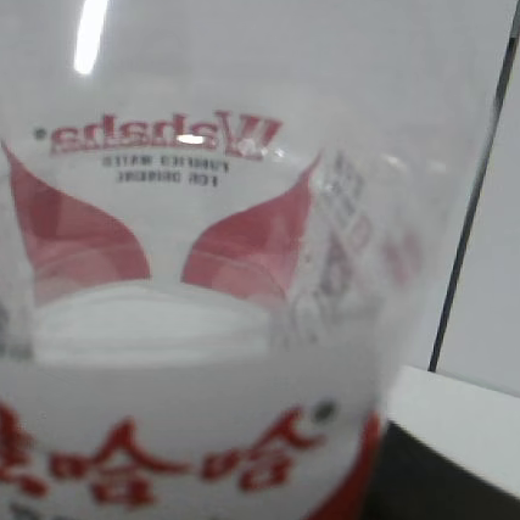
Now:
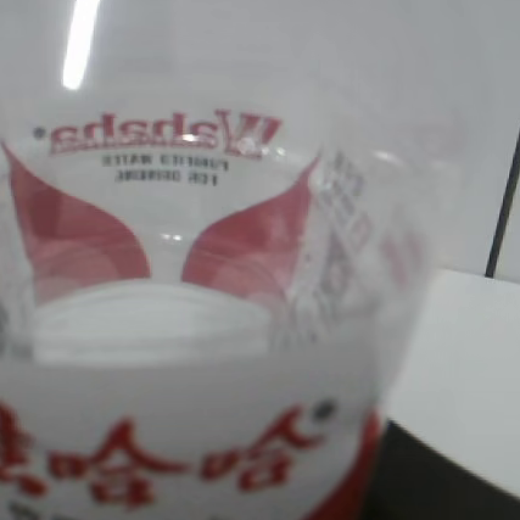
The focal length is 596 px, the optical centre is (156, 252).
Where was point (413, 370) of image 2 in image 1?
hidden
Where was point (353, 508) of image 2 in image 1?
on the gripper
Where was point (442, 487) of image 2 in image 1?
on the gripper
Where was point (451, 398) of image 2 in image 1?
hidden
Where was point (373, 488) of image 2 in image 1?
on the gripper
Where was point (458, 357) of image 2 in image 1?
hidden
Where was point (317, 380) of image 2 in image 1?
on the gripper
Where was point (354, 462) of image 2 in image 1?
on the gripper
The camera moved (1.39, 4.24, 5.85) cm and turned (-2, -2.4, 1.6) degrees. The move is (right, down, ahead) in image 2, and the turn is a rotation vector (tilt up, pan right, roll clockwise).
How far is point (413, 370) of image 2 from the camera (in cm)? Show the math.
In image 1: hidden, so can't triangulate
Estimated depth: about 24.0 cm
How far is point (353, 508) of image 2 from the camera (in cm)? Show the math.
In image 1: it moves with the camera, so can't triangulate
Estimated depth: about 7.0 cm
